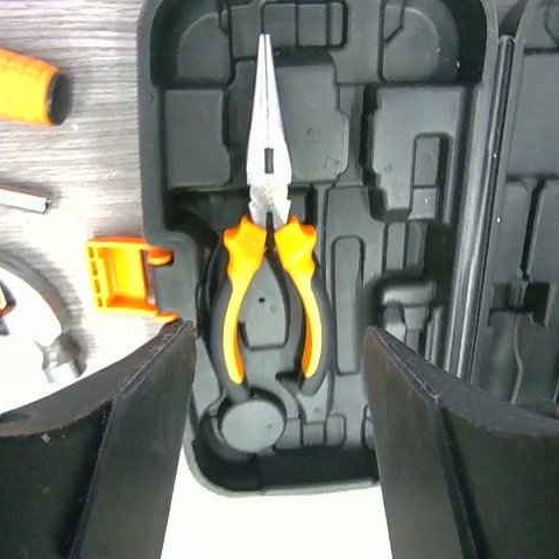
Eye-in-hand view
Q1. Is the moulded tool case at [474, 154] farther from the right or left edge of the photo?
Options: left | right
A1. left

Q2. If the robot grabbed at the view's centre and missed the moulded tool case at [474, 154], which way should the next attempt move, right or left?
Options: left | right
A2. right

